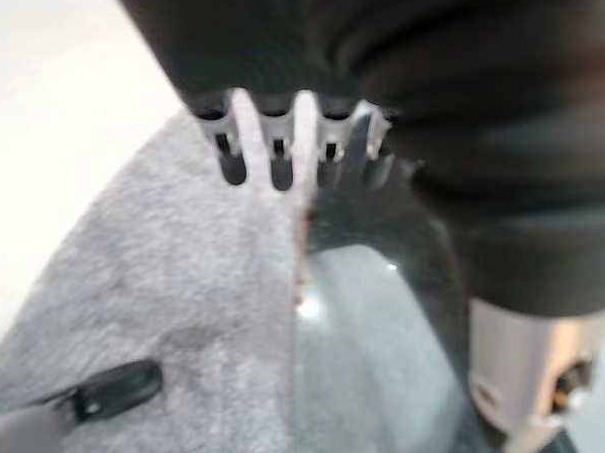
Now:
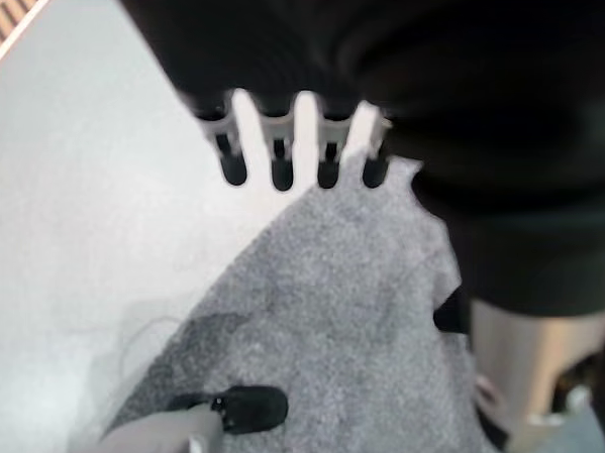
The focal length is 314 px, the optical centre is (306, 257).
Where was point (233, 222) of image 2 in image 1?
[48, 202]
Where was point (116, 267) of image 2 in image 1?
out of view
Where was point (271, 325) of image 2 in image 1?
[124, 301]
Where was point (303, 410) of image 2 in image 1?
[181, 370]
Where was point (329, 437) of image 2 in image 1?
[214, 385]
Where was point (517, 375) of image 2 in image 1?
moved
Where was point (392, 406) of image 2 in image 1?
[270, 337]
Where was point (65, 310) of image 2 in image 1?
out of view
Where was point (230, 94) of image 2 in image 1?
on the gripper
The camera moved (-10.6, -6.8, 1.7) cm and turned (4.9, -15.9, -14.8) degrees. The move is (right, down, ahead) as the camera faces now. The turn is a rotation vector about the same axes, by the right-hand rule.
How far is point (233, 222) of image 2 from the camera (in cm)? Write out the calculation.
Same point in image 1: (48, 202)
Lens distortion: small
With the camera's turn undone = (48, 202) rotated by (-4.9, 15.9, 14.8) degrees = (186, 192)
Parallax in x = 186 - 233 = -47 px
Pixels from centre = 186 - 306 = -120 px
Depth = (focal length * move right - pixels from centre * move ahead) / parallax = (314 * (-10.6) - (-120) * 1.7) / (-47) = (-3328.4 - (-204)) / (-47) = -3124.4 / (-47) = 66.5 cm
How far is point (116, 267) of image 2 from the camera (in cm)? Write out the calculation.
Same point in image 1: out of view, so can't triangulate
Depth by eye: about 60.4 cm
